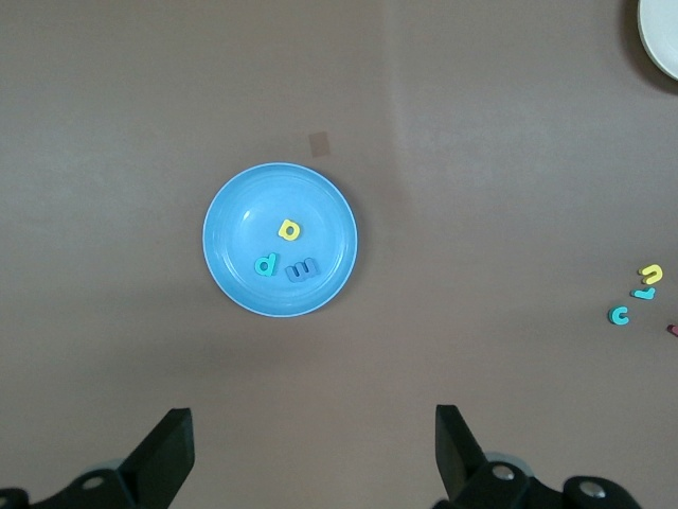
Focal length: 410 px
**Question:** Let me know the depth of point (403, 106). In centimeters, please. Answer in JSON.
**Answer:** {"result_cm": 52.5}

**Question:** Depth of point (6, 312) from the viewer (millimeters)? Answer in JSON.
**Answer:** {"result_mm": 565}

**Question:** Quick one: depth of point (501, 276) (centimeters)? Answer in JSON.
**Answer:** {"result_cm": 55.0}

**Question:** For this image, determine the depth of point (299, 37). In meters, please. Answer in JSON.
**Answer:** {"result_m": 0.516}

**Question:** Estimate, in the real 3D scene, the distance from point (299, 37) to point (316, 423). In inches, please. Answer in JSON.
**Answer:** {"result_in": 20.4}

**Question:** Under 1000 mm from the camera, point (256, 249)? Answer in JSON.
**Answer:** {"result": true}

